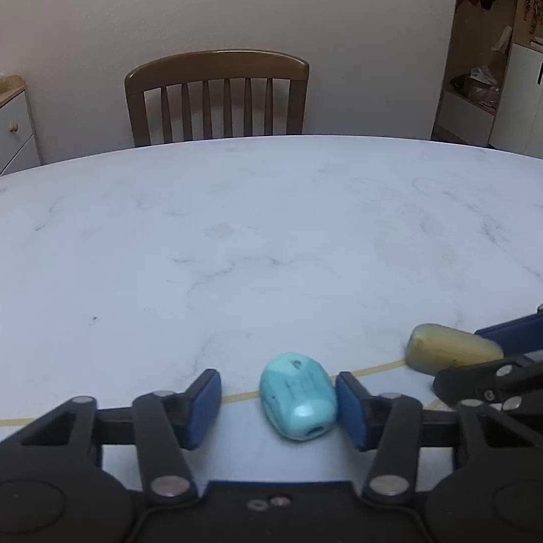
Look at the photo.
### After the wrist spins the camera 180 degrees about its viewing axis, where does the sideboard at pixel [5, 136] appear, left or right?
Right

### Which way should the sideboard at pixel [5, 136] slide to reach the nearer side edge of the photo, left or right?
Left

